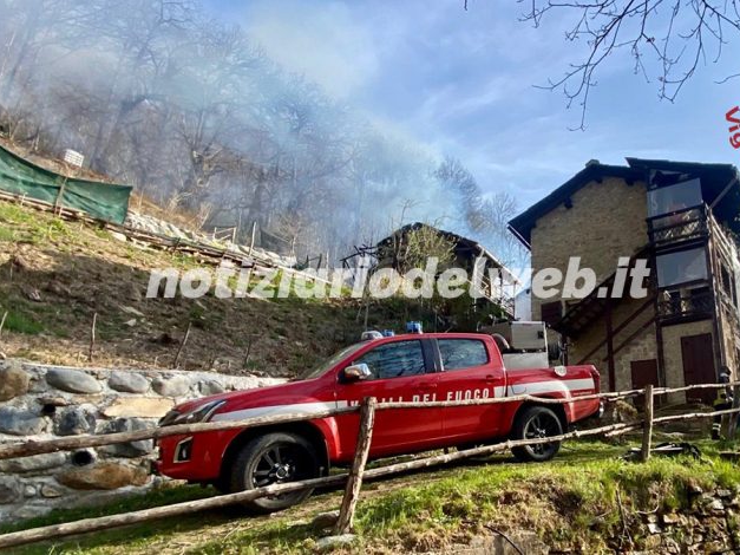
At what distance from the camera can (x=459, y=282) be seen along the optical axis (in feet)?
69.6

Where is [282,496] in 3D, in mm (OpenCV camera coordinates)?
(-784, 1982, 4840)

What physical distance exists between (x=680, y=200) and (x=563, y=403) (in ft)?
48.5

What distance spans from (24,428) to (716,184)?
20355mm

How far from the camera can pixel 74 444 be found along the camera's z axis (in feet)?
10.7

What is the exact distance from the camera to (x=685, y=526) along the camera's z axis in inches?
229

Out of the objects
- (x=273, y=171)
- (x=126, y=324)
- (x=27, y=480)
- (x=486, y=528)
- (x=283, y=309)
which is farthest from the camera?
(x=273, y=171)

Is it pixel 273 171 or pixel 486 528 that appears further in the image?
pixel 273 171

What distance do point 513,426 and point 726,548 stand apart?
9.92 ft

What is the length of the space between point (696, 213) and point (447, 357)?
1528cm

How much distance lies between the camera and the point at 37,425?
20.6 ft

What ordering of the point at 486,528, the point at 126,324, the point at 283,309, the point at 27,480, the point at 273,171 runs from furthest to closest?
the point at 273,171 → the point at 283,309 → the point at 126,324 → the point at 27,480 → the point at 486,528

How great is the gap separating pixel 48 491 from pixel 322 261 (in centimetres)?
2733

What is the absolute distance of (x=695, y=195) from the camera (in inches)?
696

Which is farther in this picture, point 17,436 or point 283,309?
point 283,309

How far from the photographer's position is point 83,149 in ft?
116

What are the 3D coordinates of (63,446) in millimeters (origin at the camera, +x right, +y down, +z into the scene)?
(-1797, 996, 3215)

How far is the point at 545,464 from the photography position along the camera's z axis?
604 cm

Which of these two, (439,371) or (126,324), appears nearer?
(439,371)

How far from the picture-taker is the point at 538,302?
21.0m

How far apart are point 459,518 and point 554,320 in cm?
1712

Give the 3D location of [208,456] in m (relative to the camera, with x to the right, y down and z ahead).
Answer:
(-1.40, 1.56, 4.70)

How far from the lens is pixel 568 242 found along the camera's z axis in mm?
20761
